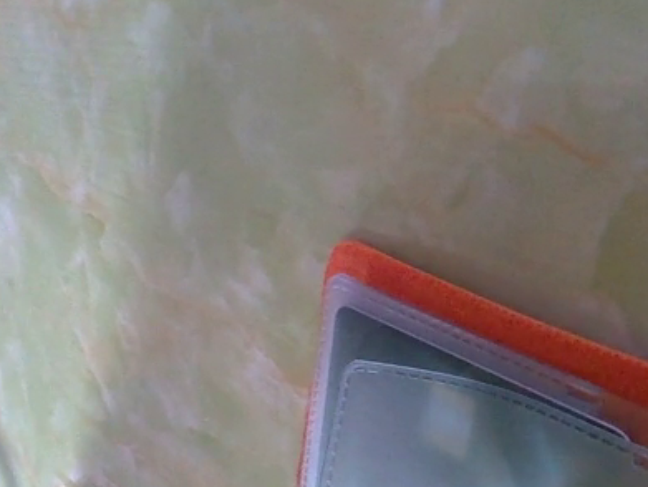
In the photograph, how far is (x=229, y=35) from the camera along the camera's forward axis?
0.138m

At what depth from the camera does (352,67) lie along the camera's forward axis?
0.115 m

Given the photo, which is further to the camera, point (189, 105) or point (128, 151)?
point (128, 151)

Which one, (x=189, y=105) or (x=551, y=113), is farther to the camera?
(x=189, y=105)

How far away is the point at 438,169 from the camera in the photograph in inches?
4.12

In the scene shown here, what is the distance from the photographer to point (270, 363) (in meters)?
0.145

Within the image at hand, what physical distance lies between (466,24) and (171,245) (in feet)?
0.322

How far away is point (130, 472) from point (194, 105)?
126mm

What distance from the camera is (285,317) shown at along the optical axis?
0.456ft

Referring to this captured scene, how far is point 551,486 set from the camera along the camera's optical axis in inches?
3.55

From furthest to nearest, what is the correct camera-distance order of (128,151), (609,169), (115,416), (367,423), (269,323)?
(115,416) → (128,151) → (269,323) → (367,423) → (609,169)

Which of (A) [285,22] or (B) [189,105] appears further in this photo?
(B) [189,105]

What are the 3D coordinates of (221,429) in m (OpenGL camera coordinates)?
(-0.026, -0.048, -0.165)

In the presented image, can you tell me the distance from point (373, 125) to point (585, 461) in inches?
2.53

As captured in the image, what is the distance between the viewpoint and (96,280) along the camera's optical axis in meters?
0.202

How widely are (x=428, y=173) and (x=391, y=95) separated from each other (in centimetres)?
1.5

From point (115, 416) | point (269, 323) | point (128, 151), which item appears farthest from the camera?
point (115, 416)

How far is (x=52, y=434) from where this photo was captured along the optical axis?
25.7 centimetres

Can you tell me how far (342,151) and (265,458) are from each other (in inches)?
3.06

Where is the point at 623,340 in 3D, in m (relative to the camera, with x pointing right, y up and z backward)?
(0.042, -0.013, -0.085)

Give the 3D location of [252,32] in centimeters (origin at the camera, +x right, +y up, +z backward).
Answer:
(-1.4, 4.1, -13.3)

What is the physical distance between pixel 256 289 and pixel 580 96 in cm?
8.3

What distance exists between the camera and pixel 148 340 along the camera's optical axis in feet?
0.608
